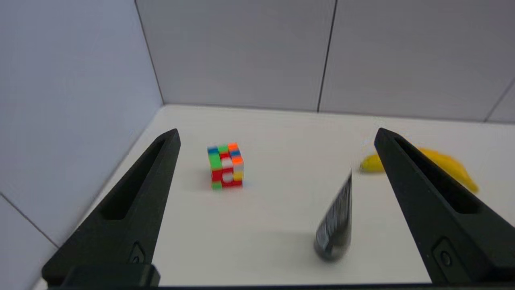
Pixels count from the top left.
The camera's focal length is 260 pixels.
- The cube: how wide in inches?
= 2.2
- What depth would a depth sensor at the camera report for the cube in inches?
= 17.5
